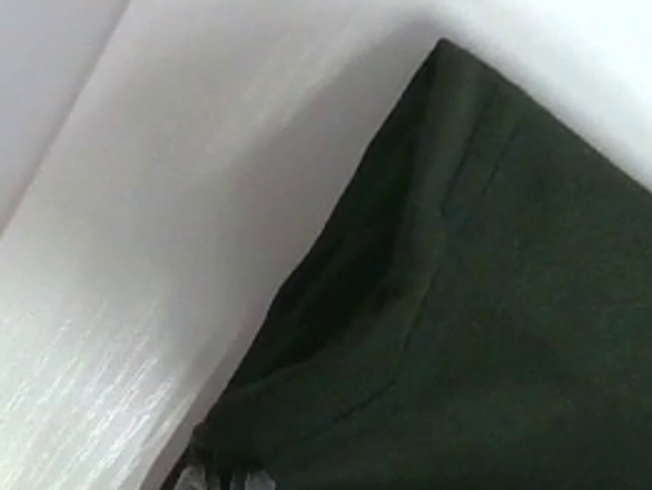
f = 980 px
Query: How much distance separates the camera from the pinched black cloth near (630,446)? Answer in a sentence.
Result: The camera is 7.0 in from the pinched black cloth near (630,446).
Query: How far off is pixel (625,68) from whoever took this picture? Answer in a sentence.
Result: Pixel (625,68) sits about 6.9 in away.
Query: How far does the pinched black cloth near (630,446) sit from pixel (46,333)? Tell me briefly.
Result: Around 4.3 in.
Query: distance pixel (223,111) and pixel (548,313)
Tell me briefly.
Result: Estimated: 2.6 in.
